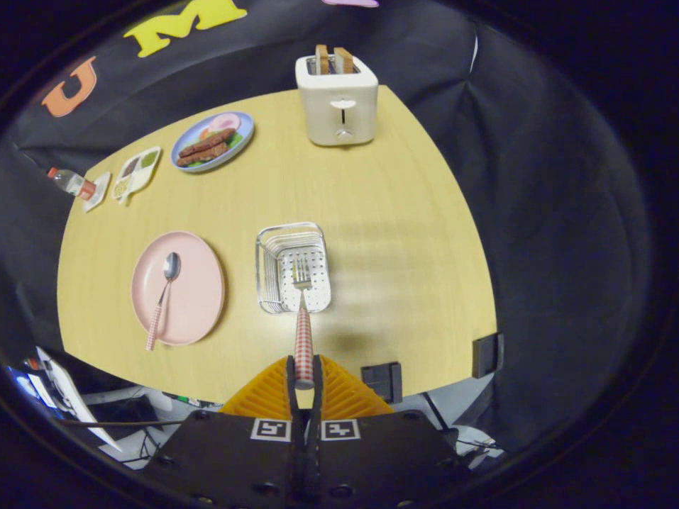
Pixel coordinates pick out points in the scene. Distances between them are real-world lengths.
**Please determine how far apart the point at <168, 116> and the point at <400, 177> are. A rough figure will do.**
Roughly 781 mm.

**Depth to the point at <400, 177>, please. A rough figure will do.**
Roughly 376 mm.

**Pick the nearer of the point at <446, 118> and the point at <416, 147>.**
The point at <416, 147>.

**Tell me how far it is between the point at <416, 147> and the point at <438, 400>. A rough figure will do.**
Roughly 1224 mm.

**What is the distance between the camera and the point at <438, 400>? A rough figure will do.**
Roughly 837 mm.

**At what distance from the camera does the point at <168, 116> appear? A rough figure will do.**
Roughly 458 mm.

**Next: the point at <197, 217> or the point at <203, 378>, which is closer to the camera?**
The point at <203, 378>.

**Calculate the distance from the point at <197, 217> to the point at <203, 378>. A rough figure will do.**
Roughly 321 mm.

